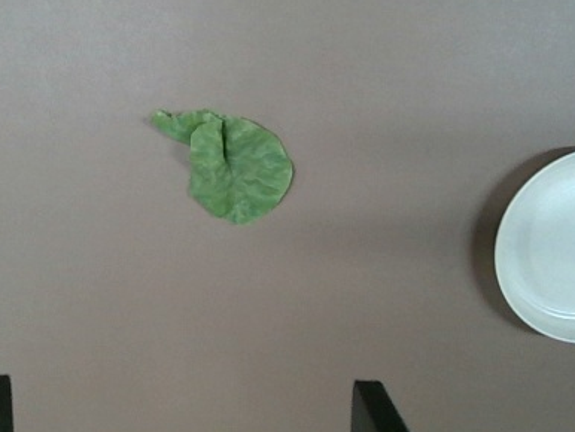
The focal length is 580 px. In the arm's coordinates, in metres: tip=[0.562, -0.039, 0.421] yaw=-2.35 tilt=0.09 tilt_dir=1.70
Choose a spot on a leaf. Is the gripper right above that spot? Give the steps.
Leaf: at (242, 169)
Going straight down, the gripper lands at: (232, 187)
Offset right in the image: about 0.010 m
Offset up in the image: about 0.018 m
Image right, in the arm's axes = (cos(yaw), sin(yaw)) = (cos(-2.35), sin(-2.35)) = (-0.703, -0.711)
Image up, in the arm's axes = (-sin(yaw), cos(yaw)) = (0.711, -0.703)
Move = offset right * image right + offset up * image up = 0.010 * (-0.703, -0.711) + 0.018 * (0.711, -0.703) = (0.006, -0.020) m
New position = tip + move = (0.562, -0.039) + (0.006, -0.020) = (0.568, -0.059) m
Length of the move = sqrt(0.006^2 + (-0.020)^2) = 0.021 m
Lined up (within 0.02 m)? 0.021 >= 0.02, so no
